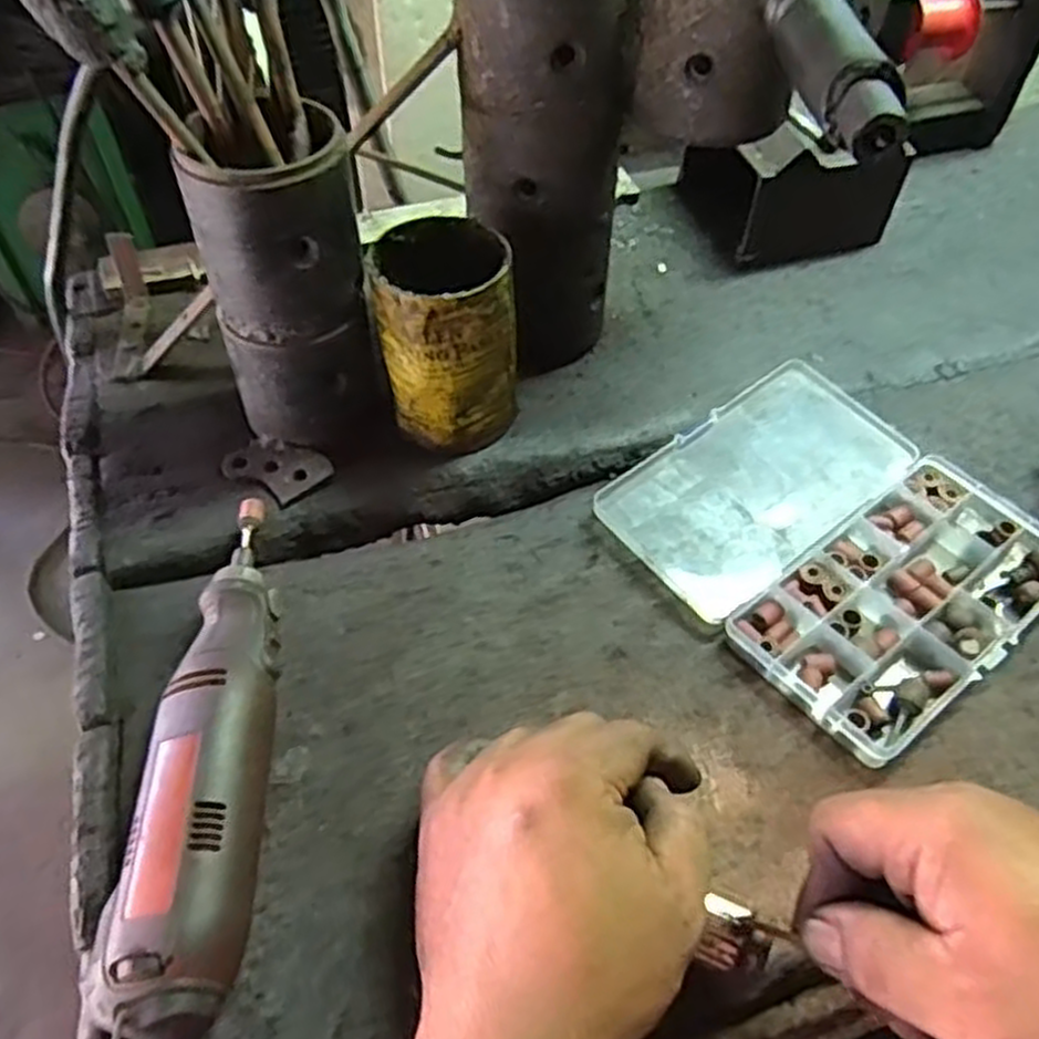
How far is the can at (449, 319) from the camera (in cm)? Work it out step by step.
Edge pixels: (434, 216), (452, 454)
Physical size ≈ 13.8 cm
Apparent size = √((452 - 434)² + (454 - 216)²) = 239 px
Focal length ≈ 870 px
Depth = focal length · physical size / apparent size = 870 · 13.8 / 239 = 50.2 cm
